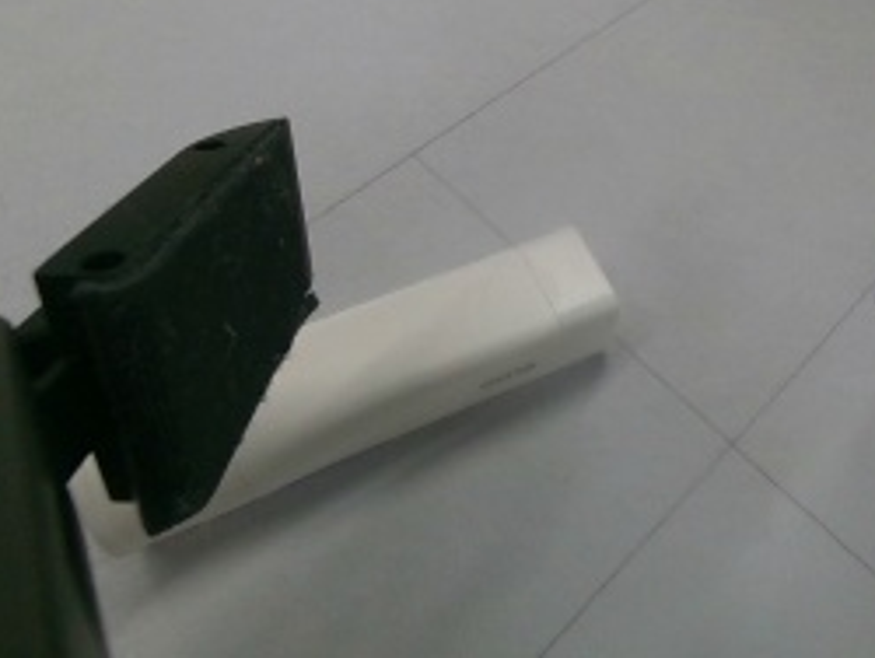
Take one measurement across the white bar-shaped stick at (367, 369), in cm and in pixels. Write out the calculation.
Real size ≈ 2.2 cm
Edge pixels: (343, 312), (395, 434)
Size in pixels = sqrt((395 - 343)^2 + (434 - 312)^2) = 133 px
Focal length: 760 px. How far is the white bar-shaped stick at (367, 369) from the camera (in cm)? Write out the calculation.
Depth = focal length * real size / size in pixels = 760 * 2.2 / 133 = 12.6 cm
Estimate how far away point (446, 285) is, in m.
0.13
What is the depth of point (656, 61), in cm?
19.4
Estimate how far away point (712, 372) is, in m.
0.15
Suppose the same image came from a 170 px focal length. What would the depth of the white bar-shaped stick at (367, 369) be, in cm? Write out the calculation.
Depth = focal length * real size / size in pixels = 170 * 2.2 / 133 = 2.8 cm
